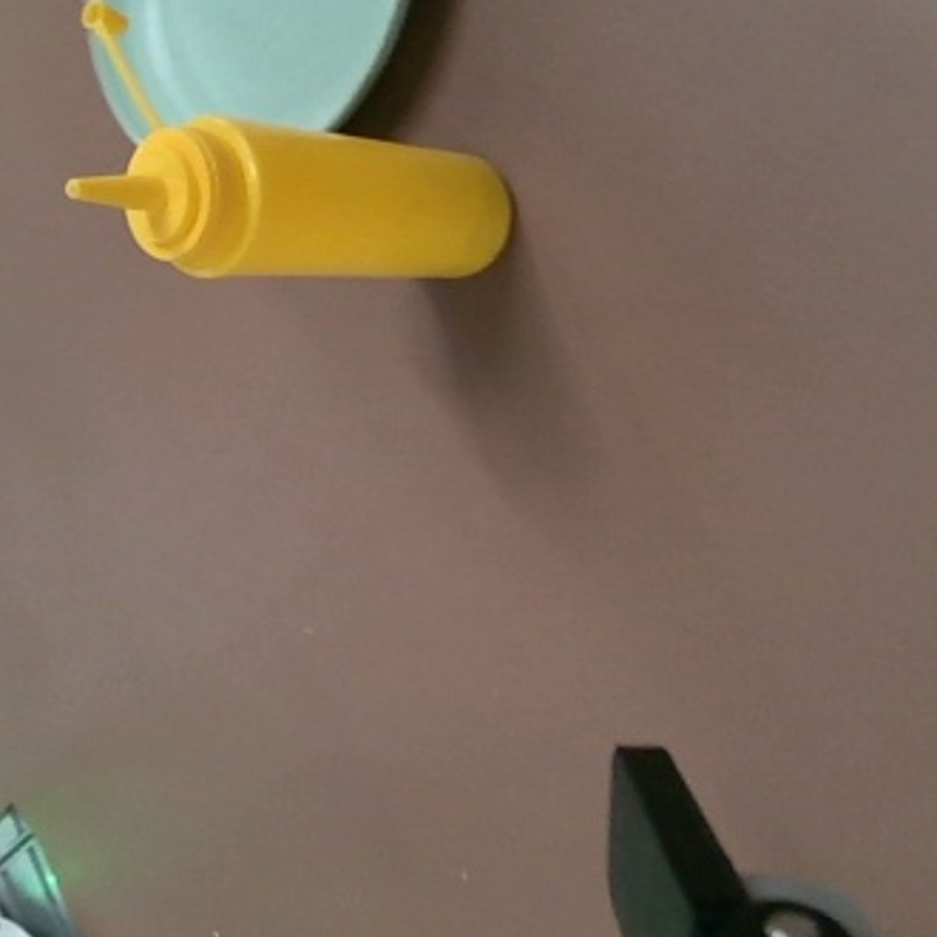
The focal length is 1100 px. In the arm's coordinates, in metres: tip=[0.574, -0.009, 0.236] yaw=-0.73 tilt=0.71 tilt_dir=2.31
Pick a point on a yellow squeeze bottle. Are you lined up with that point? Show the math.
Yellow squeeze bottle: pixel (222, 194)
Where the gripper would land if it went straight down: (823, 523)
Error right in the image ≈ -0.118 m
Error up in the image ≈ 0.101 m
Image right, in the arm's axes = (cos(yaw), sin(yaw)) = (cos(-0.73), sin(-0.73)) = (0.745, -0.667)
Image up, in the arm's axes = (-sin(yaw), cos(yaw)) = (0.667, 0.745)
Move = error right * image right + error up * image up = -0.118 * (0.745, -0.667) + 0.101 * (0.667, 0.745) = (-0.021, 0.154) m
Target = tip + move = (0.574, -0.009) + (-0.021, 0.154) = (0.553, 0.145) m
Distance to move = sqrt((-0.021)^2 + 0.154^2) = 0.155 m
Lined up (within 0.02 m)? 0.155 >= 0.02, so no
